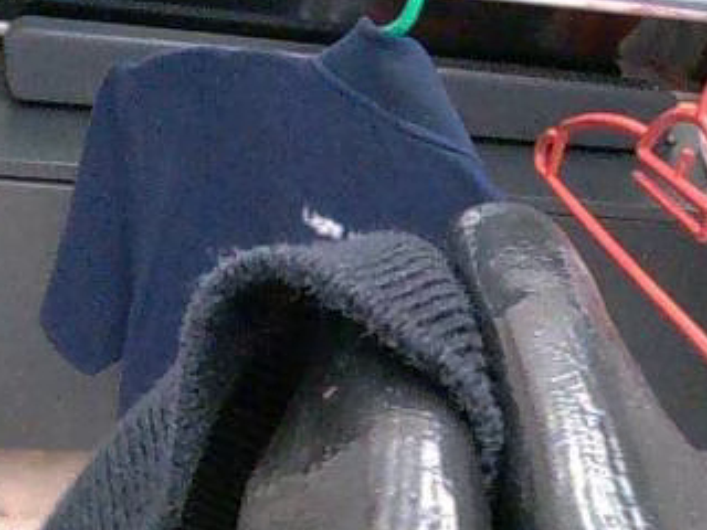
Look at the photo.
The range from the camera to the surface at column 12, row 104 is 974 millimeters.
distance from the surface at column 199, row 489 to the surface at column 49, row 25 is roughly 992 millimeters
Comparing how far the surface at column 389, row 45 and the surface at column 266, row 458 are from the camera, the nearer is the surface at column 266, row 458.
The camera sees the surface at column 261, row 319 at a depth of 70 millimeters.
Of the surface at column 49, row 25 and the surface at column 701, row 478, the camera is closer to the surface at column 701, row 478.
